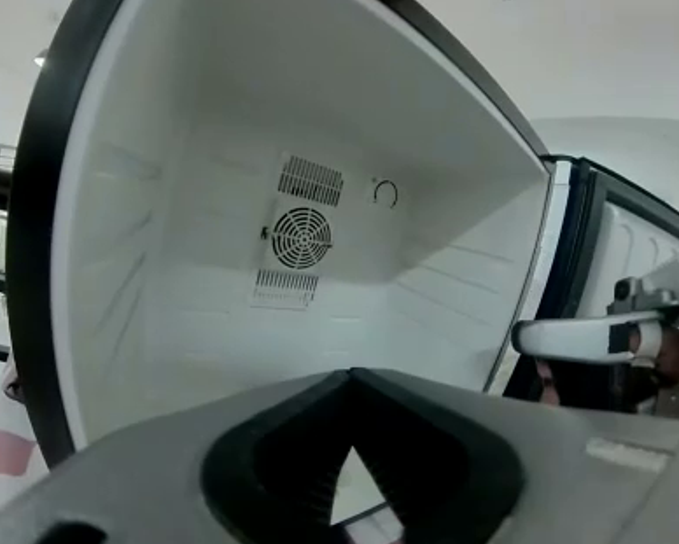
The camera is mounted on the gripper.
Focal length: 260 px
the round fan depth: 35.4 cm
